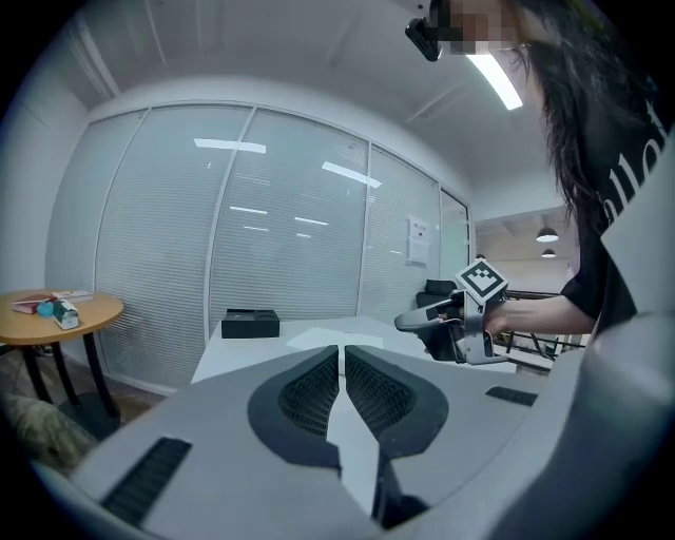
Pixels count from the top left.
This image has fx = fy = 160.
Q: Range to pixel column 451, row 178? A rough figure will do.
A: 179 centimetres.
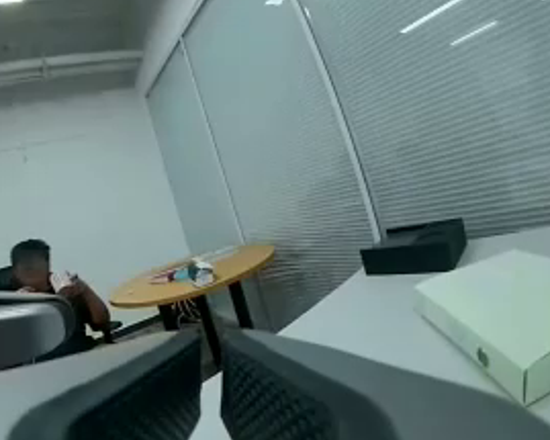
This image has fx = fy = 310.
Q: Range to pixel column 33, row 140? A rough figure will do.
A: 204 centimetres.
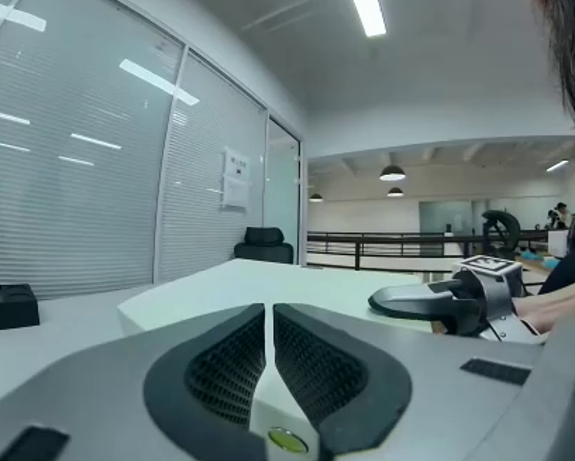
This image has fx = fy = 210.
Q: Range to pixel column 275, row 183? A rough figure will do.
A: 217 centimetres.
